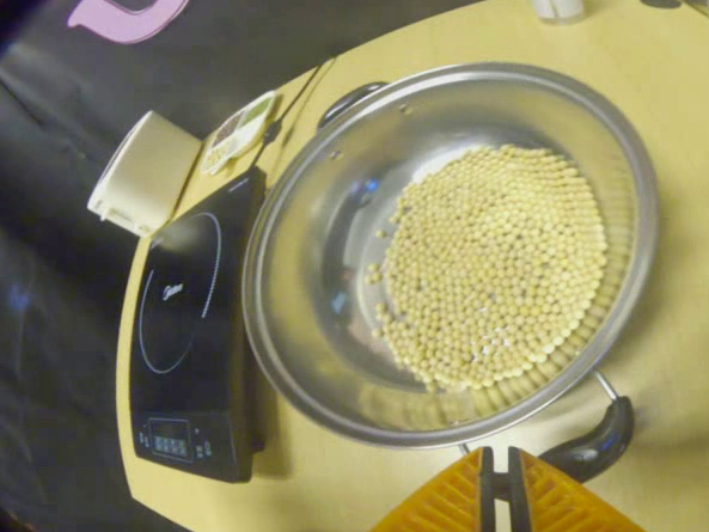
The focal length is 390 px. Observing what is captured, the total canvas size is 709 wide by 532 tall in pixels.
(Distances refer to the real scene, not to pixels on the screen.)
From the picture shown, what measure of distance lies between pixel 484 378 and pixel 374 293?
0.383 ft

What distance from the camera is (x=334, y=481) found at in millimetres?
270

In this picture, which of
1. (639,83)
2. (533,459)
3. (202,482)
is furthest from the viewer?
(202,482)

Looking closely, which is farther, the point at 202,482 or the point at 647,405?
the point at 202,482

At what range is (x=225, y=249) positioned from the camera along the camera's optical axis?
15.02 inches

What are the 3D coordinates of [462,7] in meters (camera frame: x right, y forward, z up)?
(0.116, 0.474, 0.474)

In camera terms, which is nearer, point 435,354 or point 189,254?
point 435,354

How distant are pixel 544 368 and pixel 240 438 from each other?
0.812 feet

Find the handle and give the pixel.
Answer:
(603,440)

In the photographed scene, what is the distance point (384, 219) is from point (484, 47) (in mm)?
288

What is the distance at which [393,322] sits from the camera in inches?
10.99

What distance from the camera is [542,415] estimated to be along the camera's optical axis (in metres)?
0.20

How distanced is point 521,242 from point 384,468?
0.21m

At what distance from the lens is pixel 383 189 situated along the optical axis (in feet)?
1.05

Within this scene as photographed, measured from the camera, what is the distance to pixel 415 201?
308 mm

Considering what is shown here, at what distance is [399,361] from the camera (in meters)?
0.26

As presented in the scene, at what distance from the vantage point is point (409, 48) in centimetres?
47.2

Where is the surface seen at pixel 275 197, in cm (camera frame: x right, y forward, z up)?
(-6.6, 30.3, 6.1)
